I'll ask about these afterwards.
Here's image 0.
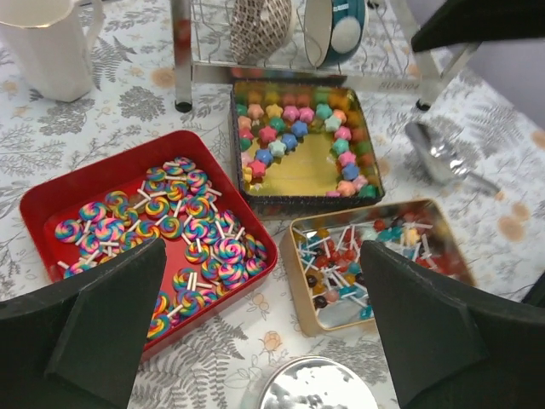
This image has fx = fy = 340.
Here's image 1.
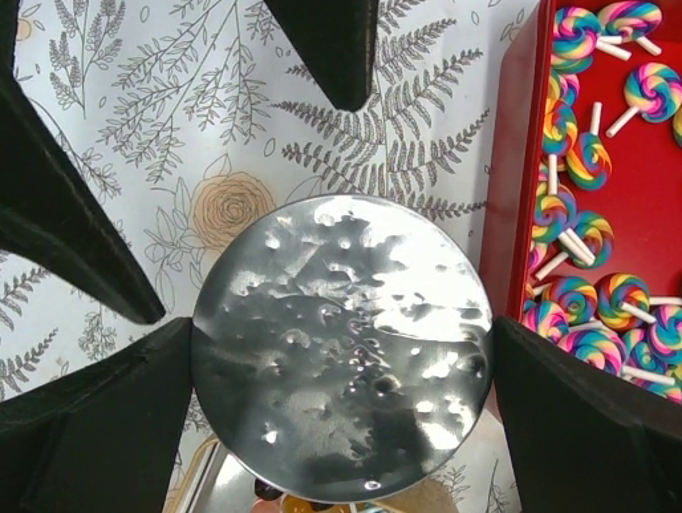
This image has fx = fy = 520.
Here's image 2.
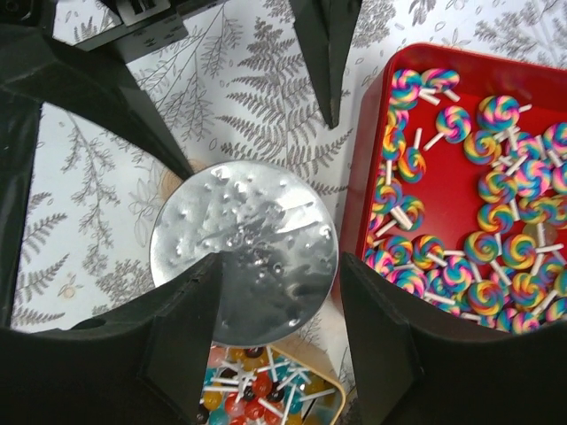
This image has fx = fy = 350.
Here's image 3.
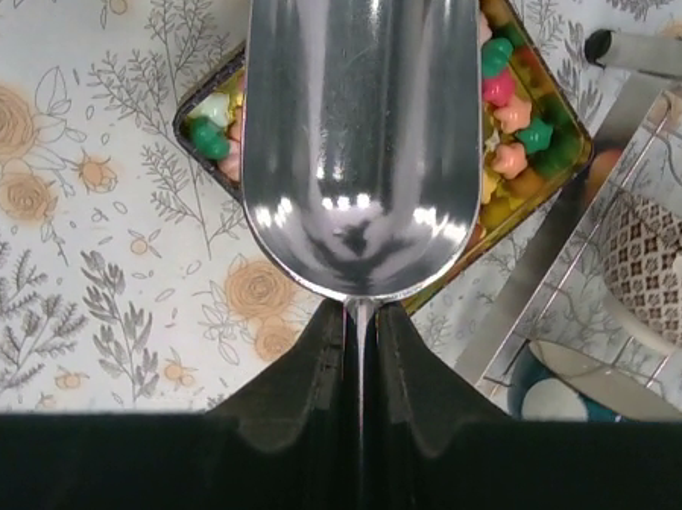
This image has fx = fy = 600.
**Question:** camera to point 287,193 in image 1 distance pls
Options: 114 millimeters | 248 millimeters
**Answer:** 248 millimeters

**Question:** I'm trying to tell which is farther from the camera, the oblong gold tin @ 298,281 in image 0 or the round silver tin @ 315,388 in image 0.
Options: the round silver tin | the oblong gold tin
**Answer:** the oblong gold tin

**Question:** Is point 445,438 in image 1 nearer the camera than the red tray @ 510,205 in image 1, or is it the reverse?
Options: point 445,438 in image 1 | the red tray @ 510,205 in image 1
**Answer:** point 445,438 in image 1

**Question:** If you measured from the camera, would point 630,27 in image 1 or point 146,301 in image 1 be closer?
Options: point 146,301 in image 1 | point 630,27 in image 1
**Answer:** point 146,301 in image 1

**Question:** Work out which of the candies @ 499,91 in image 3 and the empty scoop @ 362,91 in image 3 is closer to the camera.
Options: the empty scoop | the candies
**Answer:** the empty scoop

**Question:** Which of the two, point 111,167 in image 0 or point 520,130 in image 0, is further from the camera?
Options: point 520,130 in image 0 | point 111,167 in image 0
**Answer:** point 520,130 in image 0

